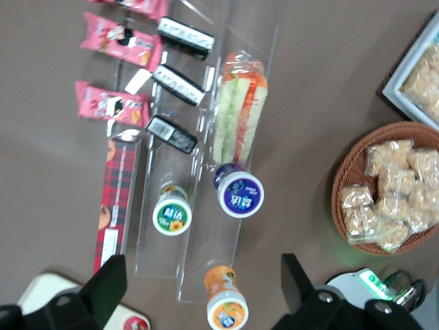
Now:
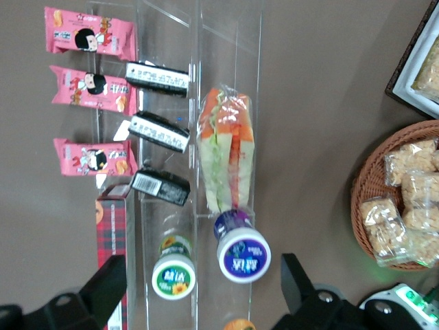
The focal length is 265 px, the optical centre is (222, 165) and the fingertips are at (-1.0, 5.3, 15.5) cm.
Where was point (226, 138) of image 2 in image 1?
[245, 83]
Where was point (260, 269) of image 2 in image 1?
[253, 208]
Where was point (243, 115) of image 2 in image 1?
[259, 72]
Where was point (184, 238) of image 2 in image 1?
[182, 189]
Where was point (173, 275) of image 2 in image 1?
[172, 212]
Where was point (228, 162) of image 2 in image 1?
[241, 108]
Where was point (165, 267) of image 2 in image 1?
[167, 203]
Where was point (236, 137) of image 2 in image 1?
[253, 86]
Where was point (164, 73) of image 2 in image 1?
[192, 32]
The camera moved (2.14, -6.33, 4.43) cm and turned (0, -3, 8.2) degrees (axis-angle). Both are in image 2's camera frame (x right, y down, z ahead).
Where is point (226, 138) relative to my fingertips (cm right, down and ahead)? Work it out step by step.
In image 1: (245, 83)
Lens distortion: small
With the camera's turn undone = (245, 83) rotated by (0, 3, -8.2) degrees = (247, 79)
Parallax in y = 79 − 138 = -59 px
Pixels from centre = 79 − 165 = -86 px
Depth = (focal length × move down − pixels from centre × move ahead) ÷ parallax = (265 × (-6.33) − (-86) × 4.43) ÷ (-59) = (-1677.45 − (-380.98)) ÷ (-59) = -1296.47 ÷ (-59) = 22.0 cm
Right of the camera = (x − centre x) × depth ÷ focal length = (226 − 222) × 22.0 ÷ 265 = 0.3 cm
Down from the camera = (y − centre y) × depth ÷ focal length = (138 − 165) × 22.0 ÷ 265 = -2.2 cm
Offset = (right, down, depth) − fingertips = (0.3, -2.2, 22.0) − (-1.0, 5.3, 15.5) = (1.3, -7.5, 6.5) cm
Between the fingers? no
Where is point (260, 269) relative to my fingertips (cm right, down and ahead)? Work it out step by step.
In image 1: (253, 208)
Lens distortion: small
With the camera's turn undone = (253, 208) rotated by (0, 3, -8.2) degrees = (273, 202)
Parallax in y = 202 − 269 = -67 px
Pixels from centre = 202 − 165 = 37 px
Depth = (focal length × move down − pixels from centre × move ahead) ÷ parallax = (265 × (-6.33) − 37 × 4.43) ÷ (-67) = (-1677.45 − 163.91) ÷ (-67) = -1841.36 ÷ (-67) = 27.5 cm
Right of the camera = (x − centre x) × depth ÷ focal length = (260 − 222) × 27.5 ÷ 265 = 3.9 cm
Down from the camera = (y − centre y) × depth ÷ focal length = (269 − 165) × 27.5 ÷ 265 = 10.8 cm
Offset = (right, down, depth) − fingertips = (3.9, 10.8, 27.5) − (-1.0, 5.3, 15.5) = (4.9, 5.5, 12.0) cm
Between the fingers? no
